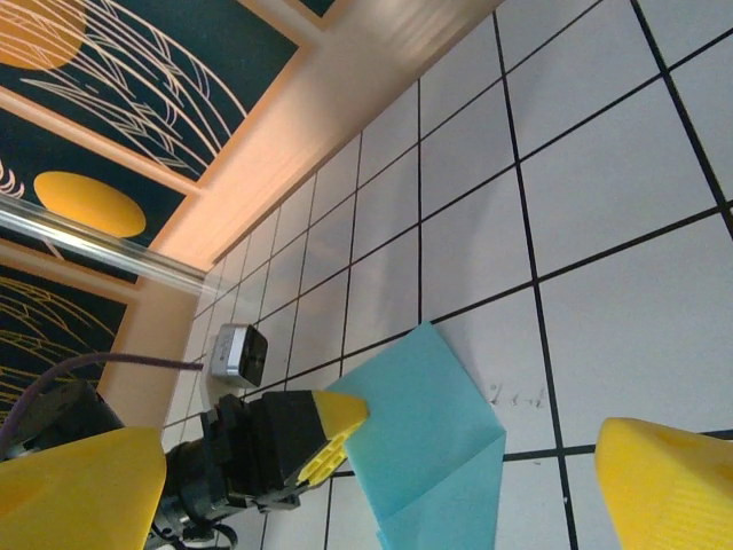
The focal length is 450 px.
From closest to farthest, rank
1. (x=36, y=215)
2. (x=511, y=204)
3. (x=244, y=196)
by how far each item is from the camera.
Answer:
(x=511, y=204)
(x=244, y=196)
(x=36, y=215)

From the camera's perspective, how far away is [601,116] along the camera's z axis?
0.28 metres

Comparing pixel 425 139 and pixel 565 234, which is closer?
pixel 565 234

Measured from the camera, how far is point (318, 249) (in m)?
0.54

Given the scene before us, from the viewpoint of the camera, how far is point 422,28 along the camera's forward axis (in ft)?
1.57

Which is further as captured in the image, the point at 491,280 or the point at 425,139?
the point at 425,139

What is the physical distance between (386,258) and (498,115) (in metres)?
0.15

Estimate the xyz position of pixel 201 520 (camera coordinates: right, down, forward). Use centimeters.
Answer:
(-10.5, 15.3, 28.5)

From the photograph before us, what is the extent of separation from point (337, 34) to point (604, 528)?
498 mm

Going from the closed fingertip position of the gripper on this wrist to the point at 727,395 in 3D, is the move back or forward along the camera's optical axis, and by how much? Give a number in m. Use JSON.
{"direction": "forward", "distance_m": 0.091}

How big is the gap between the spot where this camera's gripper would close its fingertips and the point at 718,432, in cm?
16.9

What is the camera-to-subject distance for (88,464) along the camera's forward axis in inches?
2.91

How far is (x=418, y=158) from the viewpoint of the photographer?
0.44 m

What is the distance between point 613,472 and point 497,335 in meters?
0.20

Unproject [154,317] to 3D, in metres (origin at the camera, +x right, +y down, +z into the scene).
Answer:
(-0.420, 0.075, 0.891)

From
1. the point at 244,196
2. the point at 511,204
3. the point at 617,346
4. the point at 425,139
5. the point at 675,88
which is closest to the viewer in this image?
the point at 617,346

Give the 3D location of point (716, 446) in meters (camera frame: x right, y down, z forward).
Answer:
(0.058, 0.028, 0.074)

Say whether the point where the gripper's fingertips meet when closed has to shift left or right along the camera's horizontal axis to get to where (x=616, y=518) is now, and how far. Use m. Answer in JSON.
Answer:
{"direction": "right", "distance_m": 0.047}

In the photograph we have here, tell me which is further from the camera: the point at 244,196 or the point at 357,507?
the point at 244,196

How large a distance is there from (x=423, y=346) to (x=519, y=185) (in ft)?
0.44

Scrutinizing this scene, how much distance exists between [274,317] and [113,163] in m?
0.38

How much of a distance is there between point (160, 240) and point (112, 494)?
0.87 metres

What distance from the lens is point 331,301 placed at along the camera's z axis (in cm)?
47.0

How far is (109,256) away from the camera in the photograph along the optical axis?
86.2 centimetres

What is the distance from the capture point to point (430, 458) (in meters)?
0.28

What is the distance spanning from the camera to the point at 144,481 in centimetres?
8.8

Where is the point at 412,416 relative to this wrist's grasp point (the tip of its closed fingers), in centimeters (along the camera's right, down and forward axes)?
(2.9, 5.6, 20.7)
